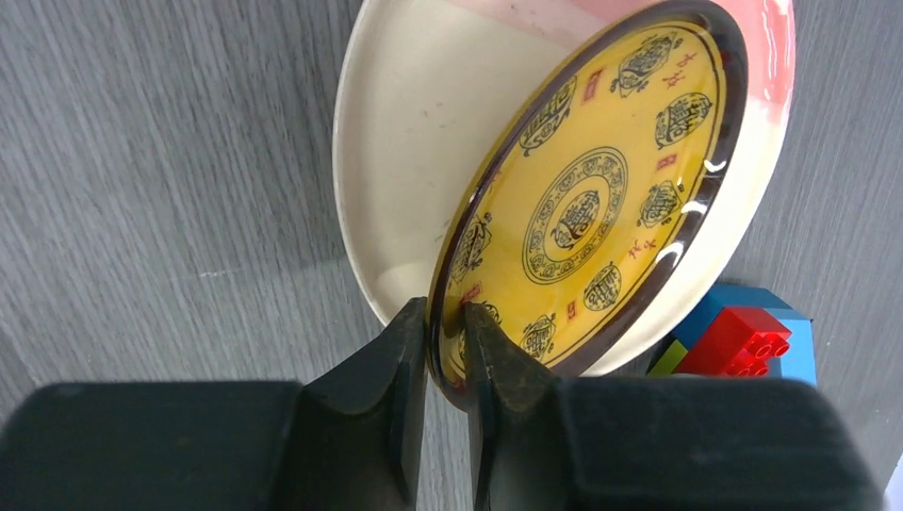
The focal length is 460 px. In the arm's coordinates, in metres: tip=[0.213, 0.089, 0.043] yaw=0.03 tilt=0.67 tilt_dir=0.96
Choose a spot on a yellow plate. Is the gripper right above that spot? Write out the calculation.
Yellow plate: at (585, 207)
Going straight down, the gripper lands at: (441, 313)
Offset right in the picture ≈ 0.059 m
Offset up in the picture ≈ 0.028 m
Picture right, in the arm's axes = (cos(yaw), sin(yaw)) = (cos(0.03), sin(0.03)) = (1.000, 0.030)
Picture up, in the arm's axes = (-sin(yaw), cos(yaw)) = (-0.030, 1.000)
Move = offset right × picture right + offset up × picture up = 0.059 × (1.000, 0.030) + 0.028 × (-0.030, 1.000) = (0.058, 0.030) m
Target = tip + move = (0.213, 0.089) + (0.058, 0.030) = (0.271, 0.119) m
Length of the move = √(0.058² + 0.030²) = 0.065 m
Lined up (within 0.02 m)? 0.065 ≥ 0.02, so no
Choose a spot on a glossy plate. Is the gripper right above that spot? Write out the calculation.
Glossy plate: at (449, 59)
Going straight down, the gripper lands at: (441, 313)
Offset right in the picture ≈ 0.013 m
Offset up in the picture ≈ 0.078 m
Picture right, in the arm's axes = (cos(yaw), sin(yaw)) = (cos(0.03), sin(0.03)) = (1.000, 0.030)
Picture up, in the arm's axes = (-sin(yaw), cos(yaw)) = (-0.030, 1.000)
Move = offset right × picture right + offset up × picture up = 0.013 × (1.000, 0.030) + 0.078 × (-0.030, 1.000) = (0.011, 0.078) m
Target = tip + move = (0.213, 0.089) + (0.011, 0.078) = (0.224, 0.167) m
Length of the move = √(0.011² + 0.078²) = 0.079 m
Lined up (within 0.02 m)? 0.079 ≥ 0.02, so no
